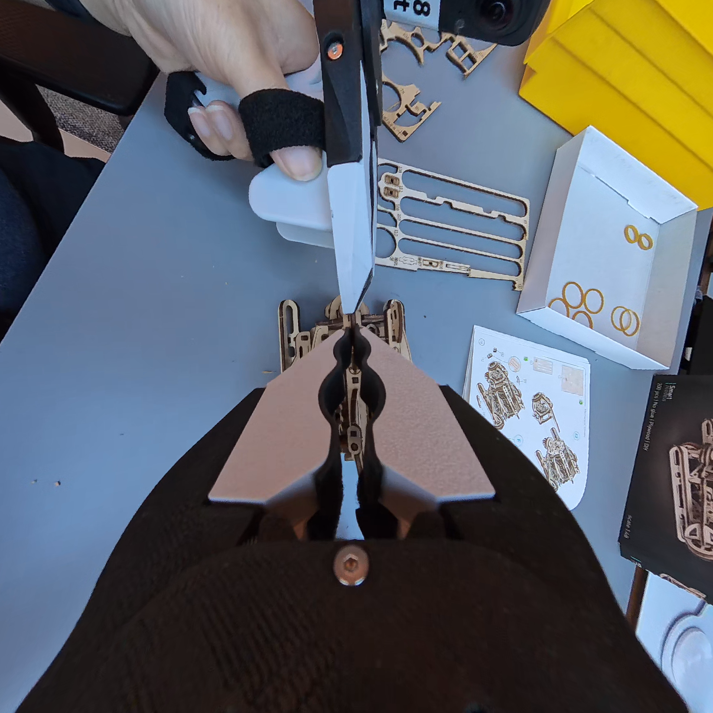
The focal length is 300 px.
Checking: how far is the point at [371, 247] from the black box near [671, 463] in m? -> 0.379
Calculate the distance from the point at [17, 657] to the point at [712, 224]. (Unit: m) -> 0.767
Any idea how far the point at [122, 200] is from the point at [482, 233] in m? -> 0.282
